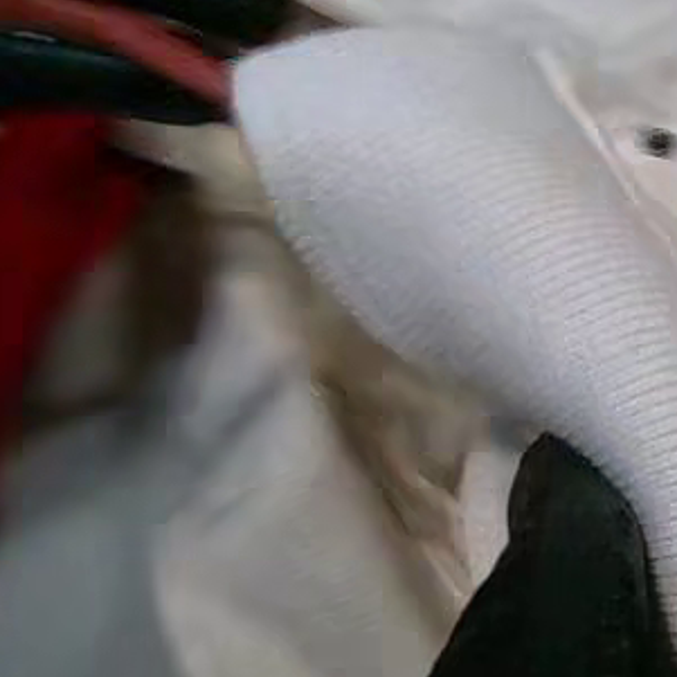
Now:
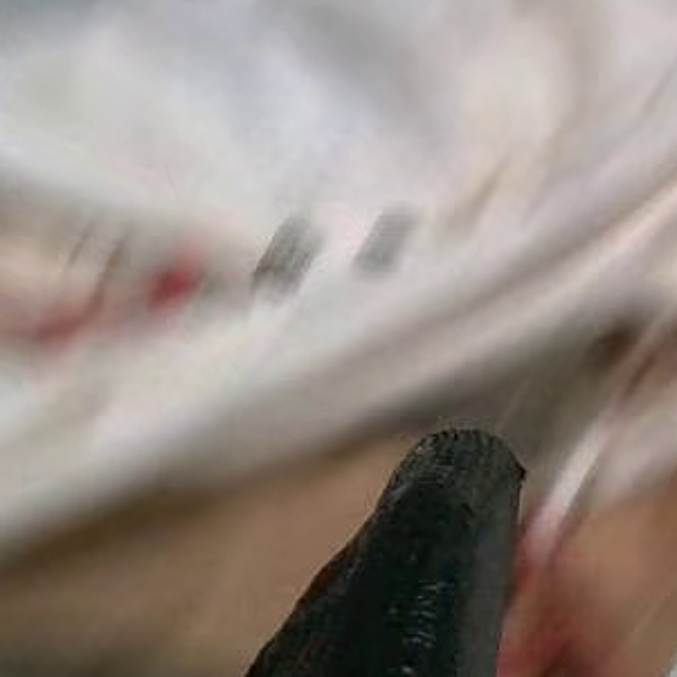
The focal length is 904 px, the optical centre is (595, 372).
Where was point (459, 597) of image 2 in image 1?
on the gripper
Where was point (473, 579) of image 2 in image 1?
on the gripper
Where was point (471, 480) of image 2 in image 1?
on the gripper
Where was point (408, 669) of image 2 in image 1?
on the gripper
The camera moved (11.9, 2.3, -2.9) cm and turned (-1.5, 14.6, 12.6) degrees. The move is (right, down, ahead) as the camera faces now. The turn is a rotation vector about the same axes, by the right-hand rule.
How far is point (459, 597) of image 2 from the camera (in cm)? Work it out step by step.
Same point in image 1: it moves with the camera, so can't triangulate
Depth ≈ 7.0 cm
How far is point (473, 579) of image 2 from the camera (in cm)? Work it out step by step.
Same point in image 1: it moves with the camera, so can't triangulate
Depth ≈ 7.3 cm
